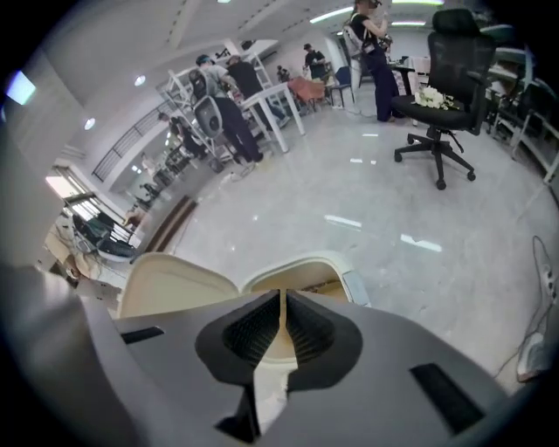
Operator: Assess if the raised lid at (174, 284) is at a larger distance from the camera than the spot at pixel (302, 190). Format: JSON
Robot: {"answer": false}
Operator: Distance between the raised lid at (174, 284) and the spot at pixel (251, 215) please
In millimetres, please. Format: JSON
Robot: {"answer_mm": 954}
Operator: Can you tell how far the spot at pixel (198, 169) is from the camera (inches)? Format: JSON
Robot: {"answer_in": 91.0}
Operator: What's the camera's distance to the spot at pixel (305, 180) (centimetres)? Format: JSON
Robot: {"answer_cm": 105.4}
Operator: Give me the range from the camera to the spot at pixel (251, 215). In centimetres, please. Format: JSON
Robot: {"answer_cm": 110.3}
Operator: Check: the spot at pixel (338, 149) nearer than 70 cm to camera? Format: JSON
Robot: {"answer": false}
